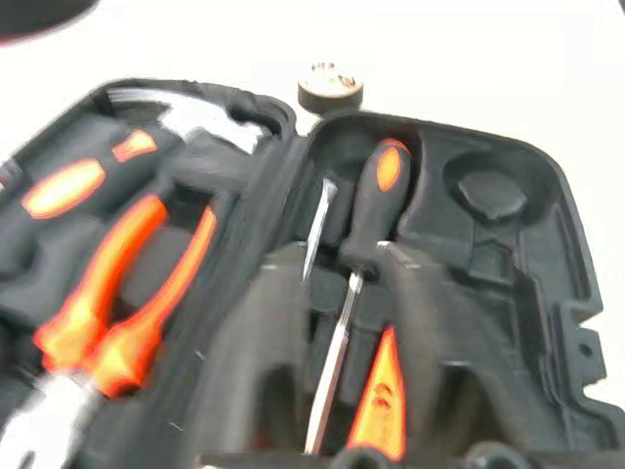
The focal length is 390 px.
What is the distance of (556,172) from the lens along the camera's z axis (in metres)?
0.200

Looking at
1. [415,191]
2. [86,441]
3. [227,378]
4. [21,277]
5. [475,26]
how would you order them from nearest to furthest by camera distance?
1. [227,378]
2. [86,441]
3. [21,277]
4. [415,191]
5. [475,26]

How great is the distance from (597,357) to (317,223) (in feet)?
0.411

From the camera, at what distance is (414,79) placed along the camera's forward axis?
1.020 ft

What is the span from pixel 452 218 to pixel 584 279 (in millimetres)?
61

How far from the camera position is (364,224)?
183 mm

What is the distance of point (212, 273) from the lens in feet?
0.532

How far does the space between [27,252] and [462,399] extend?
0.185 meters

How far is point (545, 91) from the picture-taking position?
302 mm

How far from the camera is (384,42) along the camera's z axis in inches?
13.72

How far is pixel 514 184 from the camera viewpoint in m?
0.212

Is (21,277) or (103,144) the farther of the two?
(103,144)

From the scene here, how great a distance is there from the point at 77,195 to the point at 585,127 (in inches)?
12.97

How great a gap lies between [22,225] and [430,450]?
0.626ft

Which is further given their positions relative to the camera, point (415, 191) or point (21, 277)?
point (415, 191)

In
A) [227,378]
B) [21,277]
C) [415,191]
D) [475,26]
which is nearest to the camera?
[227,378]

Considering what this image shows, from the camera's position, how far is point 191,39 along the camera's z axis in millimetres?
349

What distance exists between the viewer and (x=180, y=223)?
190 mm

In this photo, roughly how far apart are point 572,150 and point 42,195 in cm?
31.8

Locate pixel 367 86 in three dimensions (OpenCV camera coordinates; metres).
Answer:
(0.045, -0.119, 0.303)

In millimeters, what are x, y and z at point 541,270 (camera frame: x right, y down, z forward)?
(103, 15, 170)

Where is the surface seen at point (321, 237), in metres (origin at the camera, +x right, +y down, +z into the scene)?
(0.005, 0.001, 0.186)

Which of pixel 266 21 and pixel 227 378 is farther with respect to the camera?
pixel 266 21
